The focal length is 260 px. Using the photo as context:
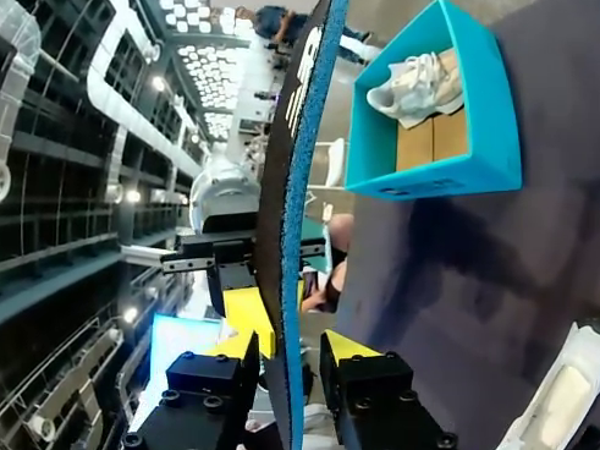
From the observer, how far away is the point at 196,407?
0.061 m

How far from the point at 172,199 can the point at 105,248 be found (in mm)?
2729

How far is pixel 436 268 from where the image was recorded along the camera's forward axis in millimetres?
440

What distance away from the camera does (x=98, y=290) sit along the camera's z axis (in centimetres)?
465.6

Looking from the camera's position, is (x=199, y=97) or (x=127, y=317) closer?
(x=127, y=317)

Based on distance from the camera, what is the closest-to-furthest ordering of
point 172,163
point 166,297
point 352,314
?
point 352,314 → point 166,297 → point 172,163

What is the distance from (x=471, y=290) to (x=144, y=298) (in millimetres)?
7466

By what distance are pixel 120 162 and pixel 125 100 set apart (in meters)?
1.458

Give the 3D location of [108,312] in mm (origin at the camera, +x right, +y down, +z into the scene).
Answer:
(-4797, 2139, 4853)

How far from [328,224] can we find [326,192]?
197.3 centimetres

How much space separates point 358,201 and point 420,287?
0.407 meters

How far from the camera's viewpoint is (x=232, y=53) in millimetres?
5773

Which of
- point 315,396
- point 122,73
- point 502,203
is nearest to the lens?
point 502,203

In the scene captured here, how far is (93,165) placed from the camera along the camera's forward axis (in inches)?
161.85

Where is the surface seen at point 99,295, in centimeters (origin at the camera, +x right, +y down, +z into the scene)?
(-484.2, 164.6, 466.6)

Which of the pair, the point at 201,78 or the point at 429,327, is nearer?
the point at 429,327

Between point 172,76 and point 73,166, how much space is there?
4108 mm

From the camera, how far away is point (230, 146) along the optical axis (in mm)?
7118

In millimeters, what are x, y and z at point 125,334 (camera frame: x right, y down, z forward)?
(-4577, 2829, 5162)

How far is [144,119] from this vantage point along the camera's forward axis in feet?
17.230

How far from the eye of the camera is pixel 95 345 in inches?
161.69

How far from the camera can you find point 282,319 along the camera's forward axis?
7.6 centimetres

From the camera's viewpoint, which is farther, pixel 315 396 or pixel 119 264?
pixel 119 264
